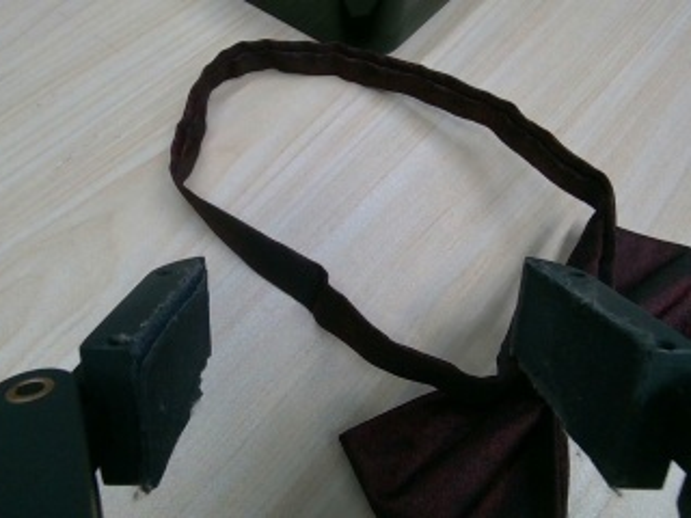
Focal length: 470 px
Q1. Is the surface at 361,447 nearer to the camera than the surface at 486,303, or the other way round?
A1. the surface at 361,447

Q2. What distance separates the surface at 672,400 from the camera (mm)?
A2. about 67 millimetres

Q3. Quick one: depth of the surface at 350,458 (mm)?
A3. about 126 millimetres

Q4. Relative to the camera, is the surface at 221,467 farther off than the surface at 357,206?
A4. no

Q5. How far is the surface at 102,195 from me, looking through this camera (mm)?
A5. about 165 millimetres

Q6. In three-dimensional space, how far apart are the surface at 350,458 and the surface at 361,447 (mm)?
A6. about 4 millimetres

